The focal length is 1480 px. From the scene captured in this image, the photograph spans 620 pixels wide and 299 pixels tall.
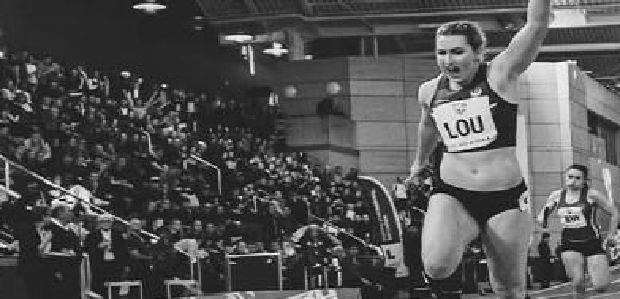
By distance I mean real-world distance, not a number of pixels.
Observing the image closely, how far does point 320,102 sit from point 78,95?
15.3 metres

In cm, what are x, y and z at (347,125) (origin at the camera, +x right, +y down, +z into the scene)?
(119, -76, 4765)

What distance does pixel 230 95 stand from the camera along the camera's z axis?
158ft

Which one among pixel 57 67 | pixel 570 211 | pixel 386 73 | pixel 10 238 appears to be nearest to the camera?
pixel 570 211

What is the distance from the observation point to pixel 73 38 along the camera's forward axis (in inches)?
1591

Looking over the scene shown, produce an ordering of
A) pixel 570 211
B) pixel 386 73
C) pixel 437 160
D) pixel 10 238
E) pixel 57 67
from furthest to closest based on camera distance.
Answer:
pixel 386 73 > pixel 437 160 > pixel 57 67 > pixel 10 238 > pixel 570 211

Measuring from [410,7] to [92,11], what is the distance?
10.3 meters

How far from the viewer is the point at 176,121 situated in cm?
3692

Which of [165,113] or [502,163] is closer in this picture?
[502,163]

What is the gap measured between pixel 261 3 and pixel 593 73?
59.2 feet

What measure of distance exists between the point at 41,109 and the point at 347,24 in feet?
66.2

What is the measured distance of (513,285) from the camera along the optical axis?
8.55m

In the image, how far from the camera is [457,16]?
46.3 m

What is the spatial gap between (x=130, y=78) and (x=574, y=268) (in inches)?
981

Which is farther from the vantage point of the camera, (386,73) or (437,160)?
(386,73)

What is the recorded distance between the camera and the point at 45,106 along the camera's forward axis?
30.1 metres

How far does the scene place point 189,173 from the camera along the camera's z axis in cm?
3373

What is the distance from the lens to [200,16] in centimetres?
4725

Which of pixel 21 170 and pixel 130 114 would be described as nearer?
pixel 21 170

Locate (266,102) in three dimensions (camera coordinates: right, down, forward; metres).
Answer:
(-1.40, -1.53, 47.73)

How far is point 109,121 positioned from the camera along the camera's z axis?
109ft

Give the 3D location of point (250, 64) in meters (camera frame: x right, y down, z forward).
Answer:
(-1.98, -2.86, 49.63)

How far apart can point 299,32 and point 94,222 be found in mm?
25551
